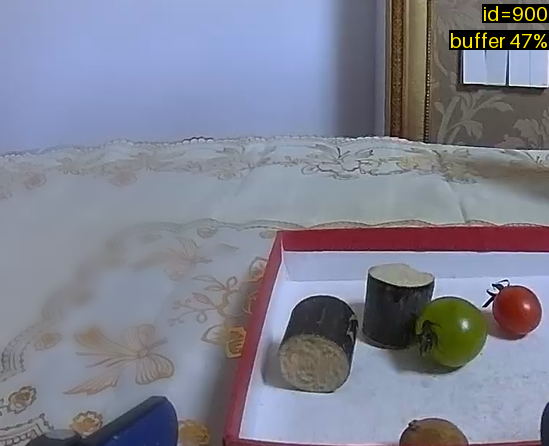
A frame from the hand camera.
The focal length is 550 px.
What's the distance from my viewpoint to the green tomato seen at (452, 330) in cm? about 24.5 centimeters
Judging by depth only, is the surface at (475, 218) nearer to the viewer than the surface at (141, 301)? nope
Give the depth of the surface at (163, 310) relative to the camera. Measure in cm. about 33.1 centimeters
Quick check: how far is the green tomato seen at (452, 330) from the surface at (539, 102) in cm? about 84.3 centimeters
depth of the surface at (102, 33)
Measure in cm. about 97.3 centimeters
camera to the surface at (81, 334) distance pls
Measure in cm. about 31.1 centimeters
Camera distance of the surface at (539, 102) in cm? about 92.9 centimeters
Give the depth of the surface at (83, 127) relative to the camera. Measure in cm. about 102.9 centimeters
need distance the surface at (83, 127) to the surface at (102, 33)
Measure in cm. about 18.3 centimeters
